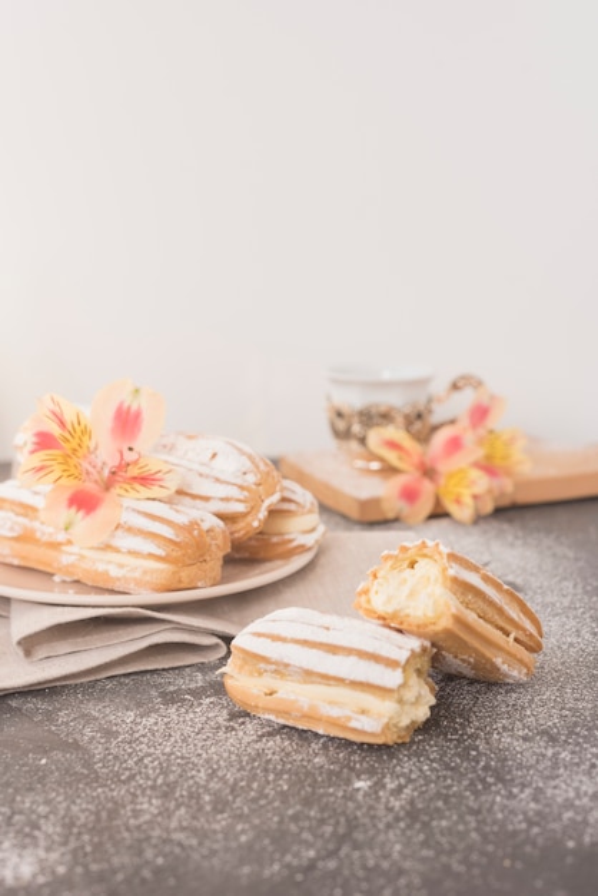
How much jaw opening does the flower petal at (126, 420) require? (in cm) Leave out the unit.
2.7

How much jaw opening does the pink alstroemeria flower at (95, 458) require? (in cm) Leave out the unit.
6.2

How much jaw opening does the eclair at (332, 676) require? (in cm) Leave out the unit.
3.7

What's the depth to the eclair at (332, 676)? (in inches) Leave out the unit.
18.6

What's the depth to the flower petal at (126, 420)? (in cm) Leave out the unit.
56.8

